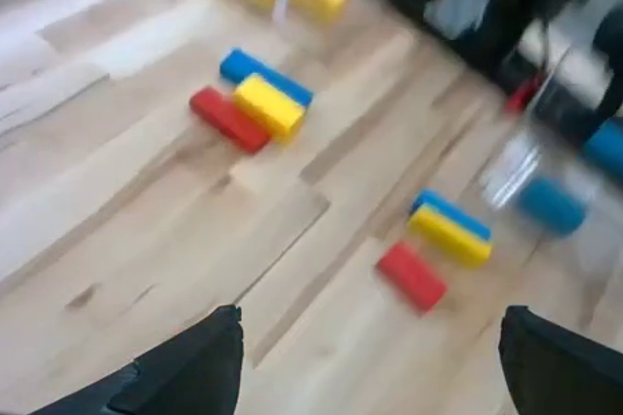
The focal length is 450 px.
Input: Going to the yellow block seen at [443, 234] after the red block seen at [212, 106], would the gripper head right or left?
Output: Right
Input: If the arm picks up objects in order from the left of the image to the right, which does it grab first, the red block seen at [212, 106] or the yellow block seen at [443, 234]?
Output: The red block
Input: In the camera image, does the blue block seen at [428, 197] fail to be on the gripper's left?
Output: Yes
